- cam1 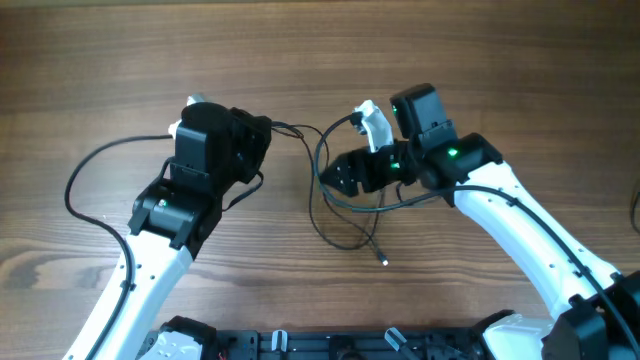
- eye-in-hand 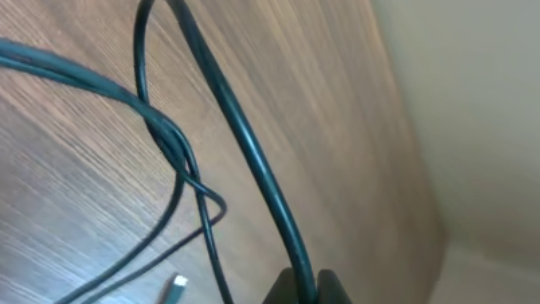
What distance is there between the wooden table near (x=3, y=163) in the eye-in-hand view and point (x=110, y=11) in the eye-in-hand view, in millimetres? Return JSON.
{"value_mm": 116}

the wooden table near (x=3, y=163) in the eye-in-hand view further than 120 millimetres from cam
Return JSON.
{"value": true}

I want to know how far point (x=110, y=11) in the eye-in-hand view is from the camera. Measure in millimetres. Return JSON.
{"value_mm": 301}

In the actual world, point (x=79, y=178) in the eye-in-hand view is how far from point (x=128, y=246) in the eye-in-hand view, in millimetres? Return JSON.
{"value_mm": 70}

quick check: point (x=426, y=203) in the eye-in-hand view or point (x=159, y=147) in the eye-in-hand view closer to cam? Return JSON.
{"value": "point (x=159, y=147) in the eye-in-hand view"}

